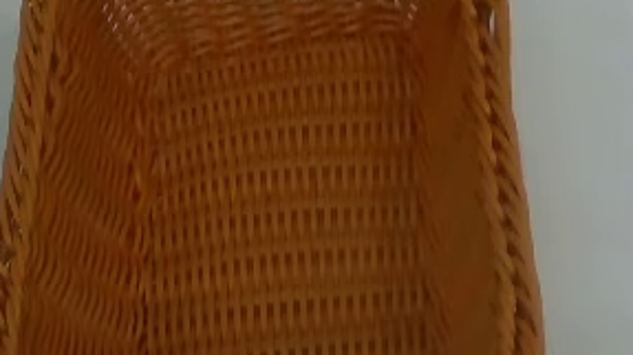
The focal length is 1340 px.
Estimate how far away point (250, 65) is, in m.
0.609
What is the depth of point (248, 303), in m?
0.544
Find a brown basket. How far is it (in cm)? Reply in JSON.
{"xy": [256, 259], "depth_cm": 55.4}
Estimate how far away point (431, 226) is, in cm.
54.1
